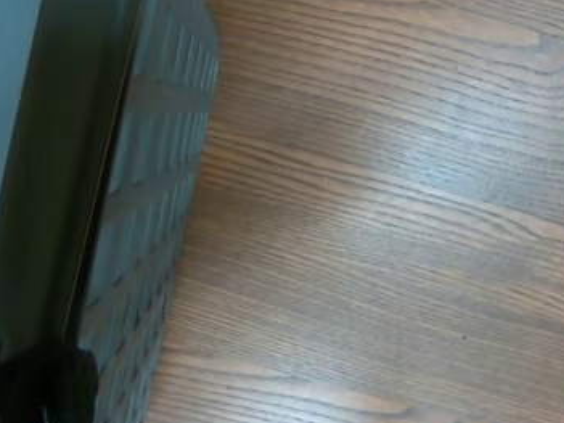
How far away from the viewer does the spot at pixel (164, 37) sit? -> Around 16 centimeters.
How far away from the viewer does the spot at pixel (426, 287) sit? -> Around 38 centimeters.
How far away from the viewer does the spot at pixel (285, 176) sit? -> Around 37 centimeters.
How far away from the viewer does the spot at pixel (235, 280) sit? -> Around 39 centimeters.
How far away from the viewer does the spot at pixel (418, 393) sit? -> Around 39 centimeters.
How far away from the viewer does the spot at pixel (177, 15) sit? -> Around 17 centimeters.
